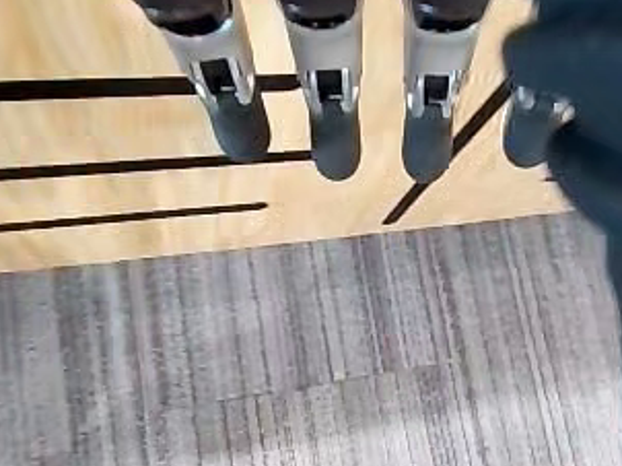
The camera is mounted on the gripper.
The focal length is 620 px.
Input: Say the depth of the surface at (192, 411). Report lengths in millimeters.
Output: 606
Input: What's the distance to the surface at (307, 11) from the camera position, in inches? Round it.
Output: 4
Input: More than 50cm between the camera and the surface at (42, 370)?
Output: yes
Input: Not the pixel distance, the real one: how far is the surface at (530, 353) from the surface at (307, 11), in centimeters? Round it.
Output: 63
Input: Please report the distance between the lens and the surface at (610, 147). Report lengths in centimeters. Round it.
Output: 6
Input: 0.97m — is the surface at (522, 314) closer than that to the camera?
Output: yes
